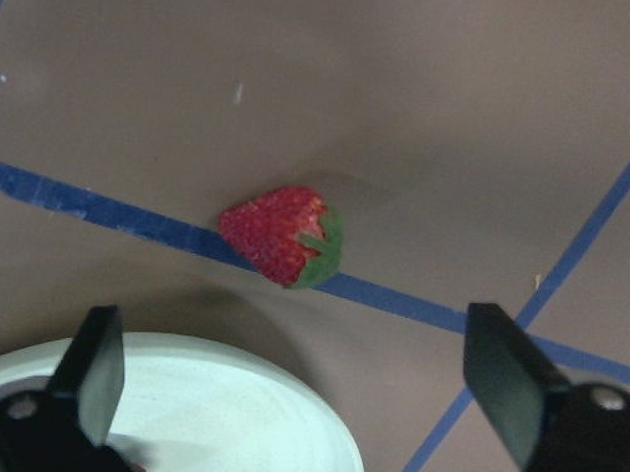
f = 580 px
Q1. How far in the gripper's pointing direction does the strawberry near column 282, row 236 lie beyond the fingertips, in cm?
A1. about 1.2 centimetres

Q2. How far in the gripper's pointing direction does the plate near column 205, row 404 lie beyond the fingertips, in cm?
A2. about 3.9 centimetres

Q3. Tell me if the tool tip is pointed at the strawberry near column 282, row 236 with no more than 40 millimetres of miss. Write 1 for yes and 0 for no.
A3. 1

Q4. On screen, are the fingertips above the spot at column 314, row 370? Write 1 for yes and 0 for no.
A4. 1

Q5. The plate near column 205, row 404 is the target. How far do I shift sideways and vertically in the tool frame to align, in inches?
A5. left 1.2 inches and down 2.2 inches

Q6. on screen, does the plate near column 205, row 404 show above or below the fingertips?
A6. below

